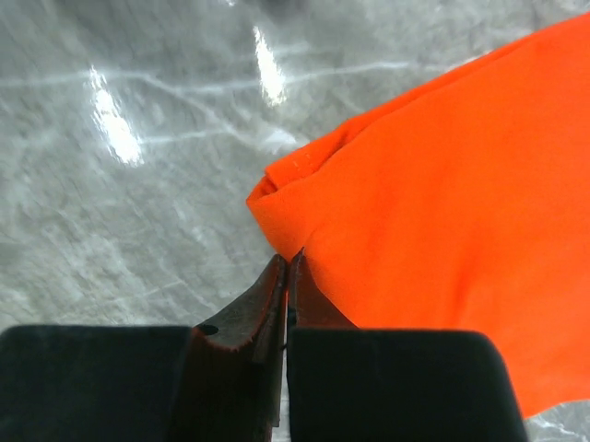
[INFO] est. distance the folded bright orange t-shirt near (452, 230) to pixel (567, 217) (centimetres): 6.8
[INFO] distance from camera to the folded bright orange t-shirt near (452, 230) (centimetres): 18.9
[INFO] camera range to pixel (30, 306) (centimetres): 17.7
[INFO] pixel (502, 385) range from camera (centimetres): 3.1
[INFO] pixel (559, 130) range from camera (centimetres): 18.5
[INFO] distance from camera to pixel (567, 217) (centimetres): 19.7
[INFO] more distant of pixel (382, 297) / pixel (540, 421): pixel (540, 421)
